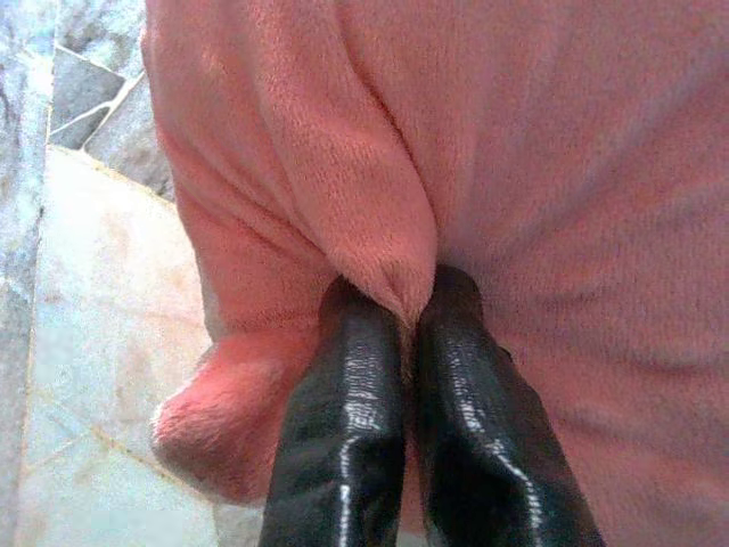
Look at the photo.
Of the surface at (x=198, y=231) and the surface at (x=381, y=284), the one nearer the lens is the surface at (x=381, y=284).
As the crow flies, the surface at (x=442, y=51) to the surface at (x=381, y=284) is 0.038 m.
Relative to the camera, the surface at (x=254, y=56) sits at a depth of 0.080 m.
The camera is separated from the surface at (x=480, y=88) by 0.076 m.
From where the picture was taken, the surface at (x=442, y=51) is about 0.073 m away.
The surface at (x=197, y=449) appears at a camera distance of 0.078 m.
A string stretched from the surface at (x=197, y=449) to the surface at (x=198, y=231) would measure 0.058 m.
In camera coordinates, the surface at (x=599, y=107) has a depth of 0.075 m.
